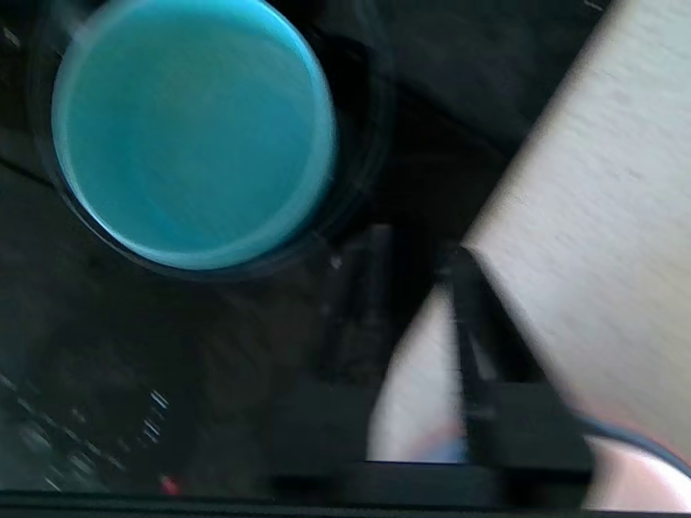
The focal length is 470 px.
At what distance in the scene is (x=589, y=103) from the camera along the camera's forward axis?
225mm

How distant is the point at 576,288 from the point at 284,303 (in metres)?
0.149

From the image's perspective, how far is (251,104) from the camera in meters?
0.225

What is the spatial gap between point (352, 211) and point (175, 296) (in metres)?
0.105

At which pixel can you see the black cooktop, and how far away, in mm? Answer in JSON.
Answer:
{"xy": [49, 344], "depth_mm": 257}

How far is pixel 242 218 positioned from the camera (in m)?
0.229

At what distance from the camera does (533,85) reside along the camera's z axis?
225 mm

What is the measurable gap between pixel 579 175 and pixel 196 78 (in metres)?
0.191

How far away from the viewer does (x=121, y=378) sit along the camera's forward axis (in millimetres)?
254

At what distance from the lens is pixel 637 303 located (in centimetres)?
22.6

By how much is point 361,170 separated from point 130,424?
0.183 meters

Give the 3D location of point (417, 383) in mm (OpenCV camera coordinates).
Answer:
(37, 64, 238)

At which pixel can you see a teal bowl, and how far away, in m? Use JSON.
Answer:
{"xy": [193, 134], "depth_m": 0.227}

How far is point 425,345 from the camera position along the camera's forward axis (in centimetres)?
23.8

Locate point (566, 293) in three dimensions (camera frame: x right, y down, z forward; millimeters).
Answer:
(111, 18, 229)

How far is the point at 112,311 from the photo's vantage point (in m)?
0.254
